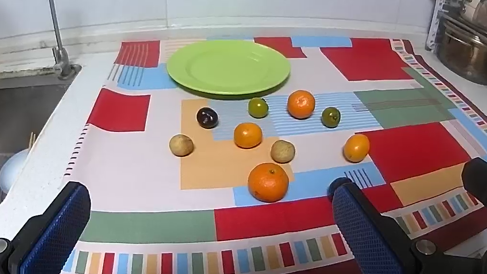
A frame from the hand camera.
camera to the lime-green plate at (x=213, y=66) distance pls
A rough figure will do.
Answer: 54 centimetres.
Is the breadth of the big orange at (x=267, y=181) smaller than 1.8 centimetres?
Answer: No.
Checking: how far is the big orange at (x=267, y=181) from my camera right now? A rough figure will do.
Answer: 28 centimetres.
